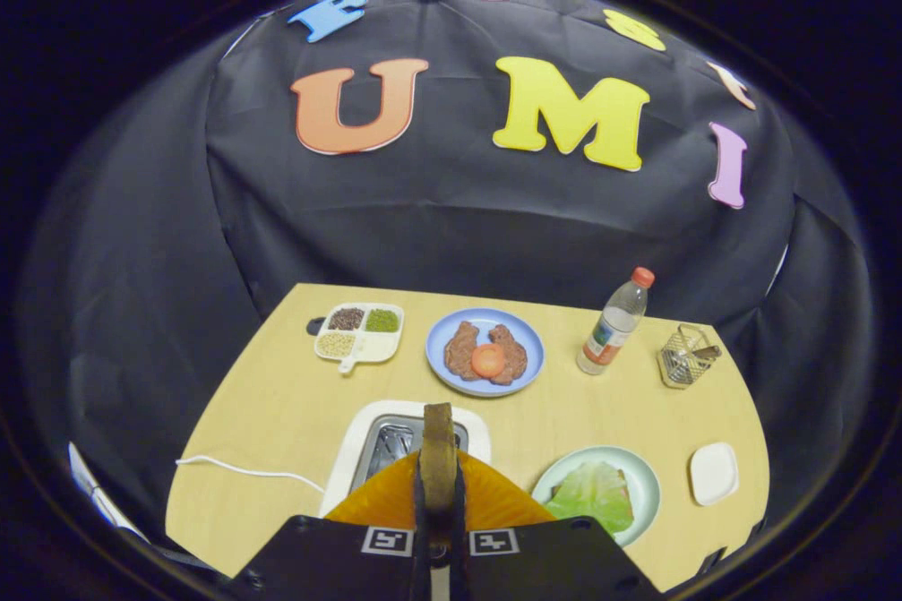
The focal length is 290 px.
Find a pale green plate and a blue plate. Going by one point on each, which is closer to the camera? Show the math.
Pale green plate: pixel (645, 473), depth ~ 28.9 cm
Blue plate: pixel (526, 334), depth ~ 53.2 cm
Depths: 28.9 < 53.2
Answer: pale green plate
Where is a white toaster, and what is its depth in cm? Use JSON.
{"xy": [367, 438], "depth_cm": 21.4}
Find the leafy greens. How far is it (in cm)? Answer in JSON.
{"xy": [592, 495], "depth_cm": 27.2}
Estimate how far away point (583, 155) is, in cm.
48.2
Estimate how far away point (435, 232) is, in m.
0.657
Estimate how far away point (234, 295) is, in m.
0.665
